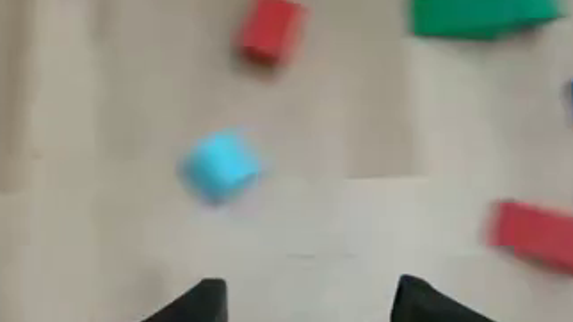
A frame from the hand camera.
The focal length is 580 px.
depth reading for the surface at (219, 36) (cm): 36.2
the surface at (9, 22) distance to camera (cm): 34.4
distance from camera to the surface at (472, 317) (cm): 8.7
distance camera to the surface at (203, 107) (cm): 34.5
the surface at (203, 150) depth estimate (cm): 31.8
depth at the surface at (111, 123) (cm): 33.3
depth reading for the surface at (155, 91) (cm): 34.4
